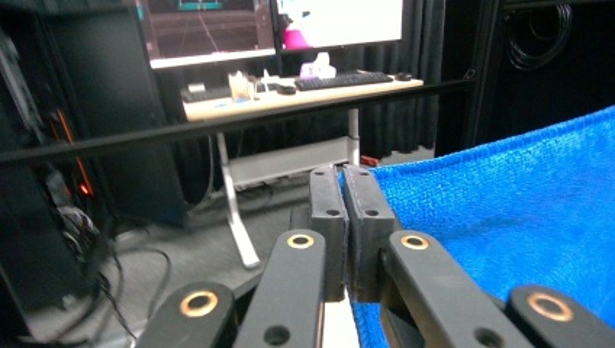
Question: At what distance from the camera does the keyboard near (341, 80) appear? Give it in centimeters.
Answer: 141

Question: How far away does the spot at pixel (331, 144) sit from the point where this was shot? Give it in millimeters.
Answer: 1808

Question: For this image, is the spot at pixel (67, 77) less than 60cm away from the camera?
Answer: no

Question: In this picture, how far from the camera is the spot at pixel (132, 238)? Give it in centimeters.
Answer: 169

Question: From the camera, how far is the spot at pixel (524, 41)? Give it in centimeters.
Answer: 123

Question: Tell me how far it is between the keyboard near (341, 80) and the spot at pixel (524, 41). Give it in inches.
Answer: 29

